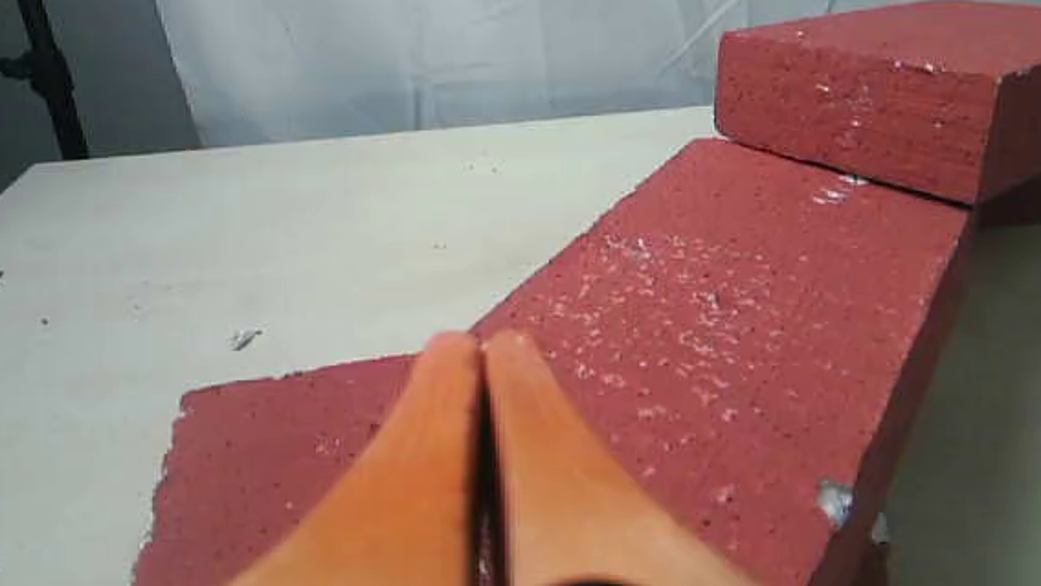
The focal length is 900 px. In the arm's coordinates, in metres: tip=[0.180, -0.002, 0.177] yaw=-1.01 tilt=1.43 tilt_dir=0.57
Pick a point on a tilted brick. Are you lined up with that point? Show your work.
Tilted brick: pixel (742, 335)
Going straight down, the gripper lands: below the picture
Gap right in the picture ≈ 0.075 m
Gap up in the picture ≈ 0.130 m
Picture right, in the arm's axes = (cos(yaw), sin(yaw)) = (cos(-1.01), sin(-1.01)) = (0.532, -0.847)
Picture up, in the arm's axes = (-sin(yaw), cos(yaw)) = (0.847, 0.532)
Move = gap right * picture right + gap up * picture up = 0.075 * (0.532, -0.847) + 0.130 * (0.847, 0.532) = (0.150, 0.006) m
Target = tip + move = (0.180, -0.002) + (0.150, 0.006) = (0.330, 0.004) m
Length of the move = sqrt(0.150^2 + 0.006^2) = 0.150 m
Lined up (within 0.02 m)? 0.150 >= 0.02, so no
